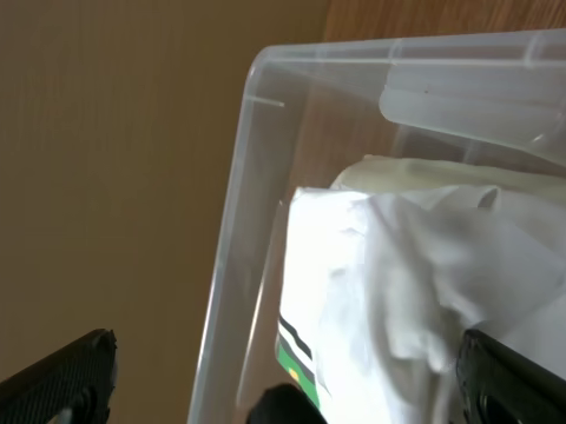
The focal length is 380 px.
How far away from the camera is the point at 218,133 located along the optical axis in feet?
1.36

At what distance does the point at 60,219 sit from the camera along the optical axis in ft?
1.22

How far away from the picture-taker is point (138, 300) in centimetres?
44.1

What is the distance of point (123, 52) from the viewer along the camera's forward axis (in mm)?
346

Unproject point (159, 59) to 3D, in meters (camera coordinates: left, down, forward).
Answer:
(0.116, -0.144, 0.362)

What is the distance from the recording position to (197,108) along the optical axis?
394mm

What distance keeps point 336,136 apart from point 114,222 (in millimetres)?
250

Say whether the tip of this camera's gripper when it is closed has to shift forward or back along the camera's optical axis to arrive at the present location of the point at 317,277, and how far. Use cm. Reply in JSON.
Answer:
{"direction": "forward", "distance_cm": 11.7}

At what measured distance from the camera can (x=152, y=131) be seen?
1.252 ft

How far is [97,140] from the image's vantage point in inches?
14.24

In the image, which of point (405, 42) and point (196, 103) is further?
point (196, 103)

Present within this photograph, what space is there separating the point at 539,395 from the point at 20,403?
8.8cm

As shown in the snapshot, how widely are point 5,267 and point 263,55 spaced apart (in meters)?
0.32

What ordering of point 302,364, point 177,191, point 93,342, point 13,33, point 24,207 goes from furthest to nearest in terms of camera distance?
point 177,191
point 24,207
point 13,33
point 302,364
point 93,342

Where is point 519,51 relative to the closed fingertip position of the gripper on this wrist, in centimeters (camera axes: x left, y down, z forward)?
(-7.3, -8.5, 2.3)

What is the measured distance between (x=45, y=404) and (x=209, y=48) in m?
0.37

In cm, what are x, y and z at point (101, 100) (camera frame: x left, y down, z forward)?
(16.6, -10.2, 35.2)

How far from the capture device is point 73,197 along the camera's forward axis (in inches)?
14.58

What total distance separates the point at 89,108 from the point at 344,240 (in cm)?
28.3

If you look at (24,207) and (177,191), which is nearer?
(24,207)

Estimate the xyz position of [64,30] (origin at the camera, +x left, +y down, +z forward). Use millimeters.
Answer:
(183, -152, 321)

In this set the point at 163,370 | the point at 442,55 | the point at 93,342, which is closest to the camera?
the point at 93,342

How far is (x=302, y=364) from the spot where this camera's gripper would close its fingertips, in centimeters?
15.4

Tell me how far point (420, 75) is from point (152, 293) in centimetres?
38.7

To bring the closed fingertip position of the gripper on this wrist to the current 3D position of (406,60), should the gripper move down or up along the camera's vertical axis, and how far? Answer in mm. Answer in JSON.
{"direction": "up", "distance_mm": 94}

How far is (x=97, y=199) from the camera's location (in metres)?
0.38

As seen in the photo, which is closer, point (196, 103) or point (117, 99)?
point (117, 99)
